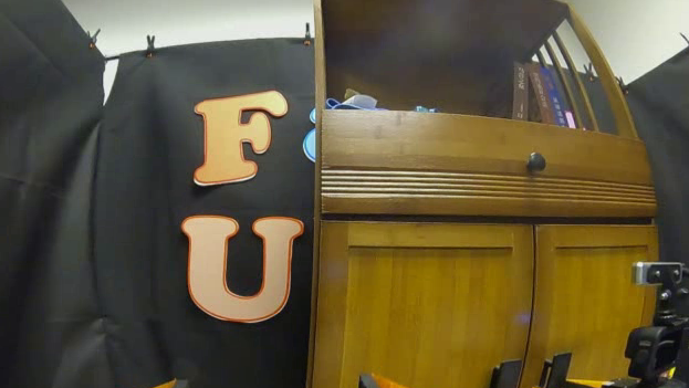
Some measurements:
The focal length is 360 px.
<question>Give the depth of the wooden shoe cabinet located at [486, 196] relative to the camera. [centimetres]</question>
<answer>40.1 centimetres or so.</answer>
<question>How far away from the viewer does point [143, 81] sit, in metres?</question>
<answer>Around 0.984 metres.</answer>
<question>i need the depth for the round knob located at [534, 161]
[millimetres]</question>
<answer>It's 407 millimetres away.</answer>
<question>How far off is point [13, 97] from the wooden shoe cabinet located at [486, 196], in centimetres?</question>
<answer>96.2 centimetres</answer>
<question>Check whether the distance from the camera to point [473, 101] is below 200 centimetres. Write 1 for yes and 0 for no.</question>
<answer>1</answer>
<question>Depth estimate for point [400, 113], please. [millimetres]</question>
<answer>It's roughly 433 millimetres from the lens.</answer>
